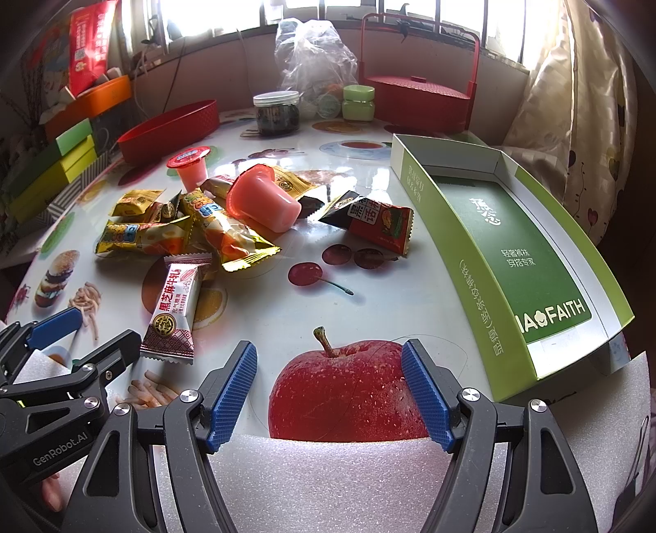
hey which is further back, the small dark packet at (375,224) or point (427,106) The farther one is point (427,106).
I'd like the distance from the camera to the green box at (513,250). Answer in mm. 164 millimetres.
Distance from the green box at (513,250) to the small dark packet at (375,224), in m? ~0.120 metres
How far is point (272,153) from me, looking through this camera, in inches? Roughly 10.9 inches from the viewpoint.
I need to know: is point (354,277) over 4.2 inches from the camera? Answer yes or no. yes
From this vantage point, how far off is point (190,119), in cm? Its depth is about 31.1 centimetres.
